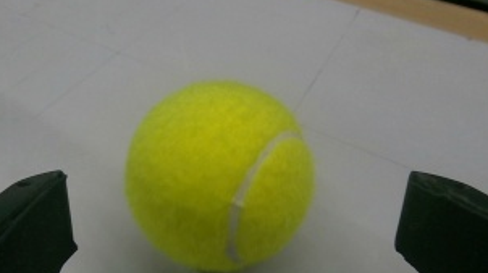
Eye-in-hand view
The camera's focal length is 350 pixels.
[request] What gripper opening do I need for the tennis ball in metres?
[reply] 0.059
